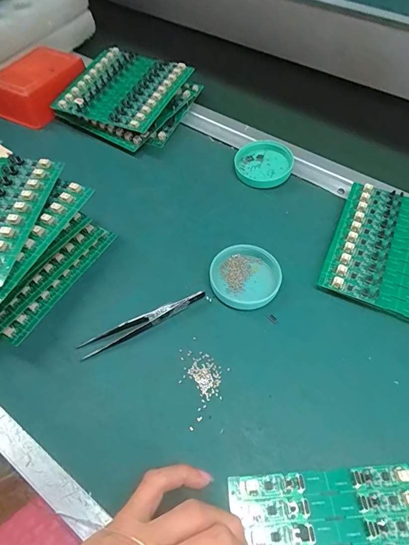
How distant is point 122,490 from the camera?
24.2cm

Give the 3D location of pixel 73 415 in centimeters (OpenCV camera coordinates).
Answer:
(-10.0, 10.9, 26.9)

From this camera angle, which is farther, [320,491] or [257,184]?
[257,184]

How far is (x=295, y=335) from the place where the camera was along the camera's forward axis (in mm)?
308

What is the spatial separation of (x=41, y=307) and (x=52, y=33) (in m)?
0.487

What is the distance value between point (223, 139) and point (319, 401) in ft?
1.119

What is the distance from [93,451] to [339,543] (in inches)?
6.84

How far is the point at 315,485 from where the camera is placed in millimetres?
244

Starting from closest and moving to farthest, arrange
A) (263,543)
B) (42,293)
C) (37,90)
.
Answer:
(263,543) → (42,293) → (37,90)

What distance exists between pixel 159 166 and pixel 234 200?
10.8 centimetres

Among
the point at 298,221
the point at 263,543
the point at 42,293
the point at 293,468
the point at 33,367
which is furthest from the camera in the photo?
the point at 298,221

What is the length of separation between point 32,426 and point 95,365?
0.062m

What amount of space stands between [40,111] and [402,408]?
1.970ft

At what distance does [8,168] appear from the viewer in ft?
1.064

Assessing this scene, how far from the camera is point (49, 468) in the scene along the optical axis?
249 mm

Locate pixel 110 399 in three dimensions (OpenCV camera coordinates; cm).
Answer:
(-7.3, 9.9, 27.5)

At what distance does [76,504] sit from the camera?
23.7 cm

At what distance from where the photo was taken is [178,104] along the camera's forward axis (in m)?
0.479

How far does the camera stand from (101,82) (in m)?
0.477

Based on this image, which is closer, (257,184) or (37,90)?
(257,184)

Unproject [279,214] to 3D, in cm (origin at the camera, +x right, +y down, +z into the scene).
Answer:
(8.3, -6.4, 38.8)

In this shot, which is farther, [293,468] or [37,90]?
[37,90]

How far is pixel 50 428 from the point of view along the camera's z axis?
0.862ft
